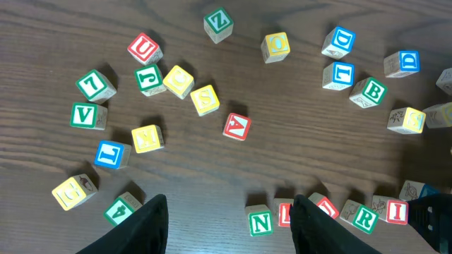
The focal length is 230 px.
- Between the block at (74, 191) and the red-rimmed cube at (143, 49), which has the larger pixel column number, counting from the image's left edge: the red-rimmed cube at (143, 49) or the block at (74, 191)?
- The red-rimmed cube
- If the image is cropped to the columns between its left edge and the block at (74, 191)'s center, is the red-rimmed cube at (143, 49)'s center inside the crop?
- No
